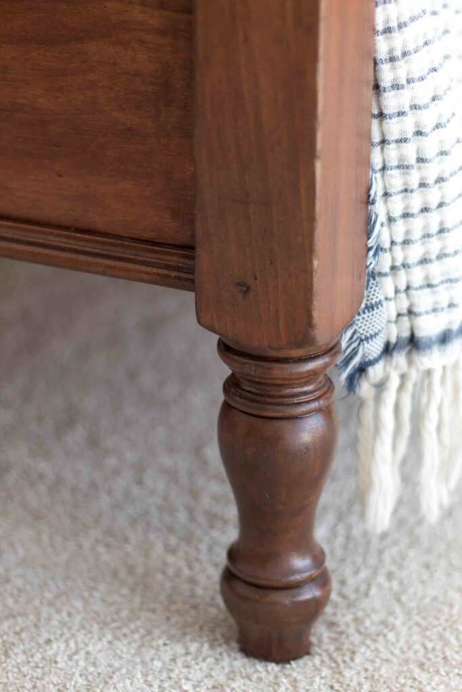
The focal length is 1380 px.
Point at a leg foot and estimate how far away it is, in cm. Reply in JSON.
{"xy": [276, 495], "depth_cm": 86.8}
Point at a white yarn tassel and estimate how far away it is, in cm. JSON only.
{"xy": [383, 460], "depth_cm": 93.8}
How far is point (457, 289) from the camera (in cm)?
90.3
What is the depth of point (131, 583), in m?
1.016
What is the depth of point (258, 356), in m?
0.841
